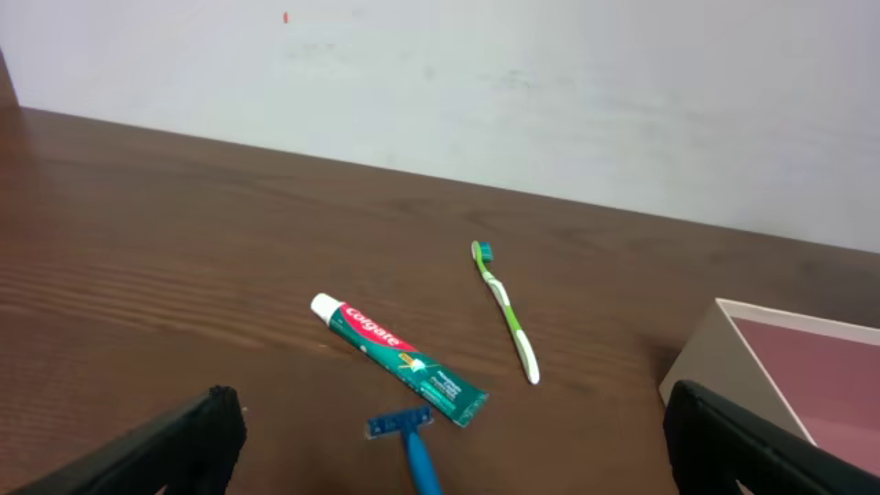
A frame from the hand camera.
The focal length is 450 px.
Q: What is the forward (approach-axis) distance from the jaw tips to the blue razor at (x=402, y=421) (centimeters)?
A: 13.3 centimeters.
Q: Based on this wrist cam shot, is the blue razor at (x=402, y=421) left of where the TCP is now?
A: Yes.
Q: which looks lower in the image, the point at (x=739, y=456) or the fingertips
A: The point at (x=739, y=456).
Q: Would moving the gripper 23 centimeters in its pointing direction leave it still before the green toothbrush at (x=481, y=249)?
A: Yes.
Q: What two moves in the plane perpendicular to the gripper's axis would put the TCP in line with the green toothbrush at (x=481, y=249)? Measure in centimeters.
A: Right 3.8 centimeters, down 12.8 centimeters.
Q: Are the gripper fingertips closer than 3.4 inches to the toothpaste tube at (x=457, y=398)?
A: No.
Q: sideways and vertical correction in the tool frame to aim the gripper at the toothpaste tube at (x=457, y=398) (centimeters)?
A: Right 0.9 centimeters, down 14.4 centimeters.
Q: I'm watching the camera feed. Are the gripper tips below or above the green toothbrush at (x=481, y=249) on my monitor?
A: Below.
